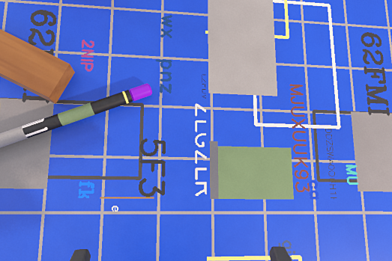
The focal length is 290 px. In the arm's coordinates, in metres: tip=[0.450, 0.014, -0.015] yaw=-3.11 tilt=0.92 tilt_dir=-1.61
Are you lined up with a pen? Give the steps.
Pen: pixel (60, 120)
Going straight down, the gripper lands at: (170, 232)
Offset right in the image ≈ -0.064 m
Offset up in the image ≈ 0.065 m
Image right, in the arm's axes = (cos(yaw), sin(yaw)) = (cos(-3.11), sin(-3.11)) = (-1.000, -0.032)
Image up, in the arm's axes = (-sin(yaw), cos(yaw)) = (0.032, -1.000)
Move = offset right × image right + offset up × image up = -0.064 × (-1.000, -0.032) + 0.065 × (0.032, -1.000) = (0.066, -0.063) m
Target = tip + move = (0.450, 0.014) + (0.066, -0.063) = (0.516, -0.049) m
Distance to move = √(0.066² + (-0.063)²) = 0.091 m
Lined up (within 0.02 m)? 0.091 ≥ 0.02, so no
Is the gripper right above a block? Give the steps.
Block: pixel (18, 61)
Going straight down, the gripper lands at: (170, 232)
Offset right in the image ≈ -0.087 m
Offset up in the image ≈ 0.097 m
Image right, in the arm's axes = (cos(yaw), sin(yaw)) = (cos(-3.11), sin(-3.11)) = (-1.000, -0.032)
Image up, in the arm's axes = (-sin(yaw), cos(yaw)) = (0.032, -1.000)
Move = offset right × image right + offset up × image up = -0.087 × (-1.000, -0.032) + 0.097 × (0.032, -1.000) = (0.090, -0.094) m
Target = tip + move = (0.450, 0.014) + (0.090, -0.094) = (0.540, -0.080) m
Distance to move = √(0.090² + (-0.094)²) = 0.130 m
Lined up (within 0.02 m)? 0.130 ≥ 0.02, so no
